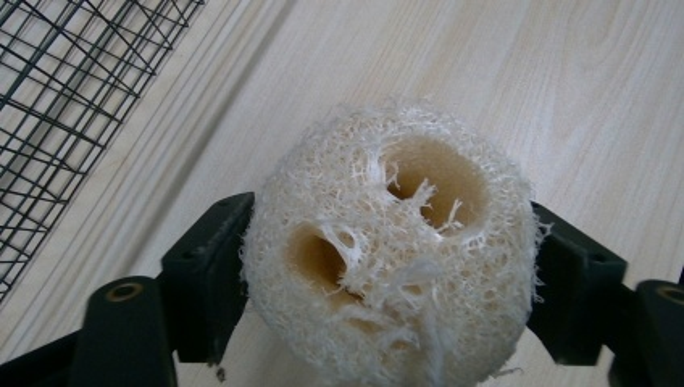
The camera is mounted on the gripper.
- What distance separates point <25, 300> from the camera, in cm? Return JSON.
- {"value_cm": 14.0}
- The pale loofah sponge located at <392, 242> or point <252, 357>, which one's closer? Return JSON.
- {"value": "pale loofah sponge located at <392, 242>"}
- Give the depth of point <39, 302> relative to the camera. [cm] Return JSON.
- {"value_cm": 14.0}
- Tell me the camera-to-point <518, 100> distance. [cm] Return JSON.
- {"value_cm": 16.2}
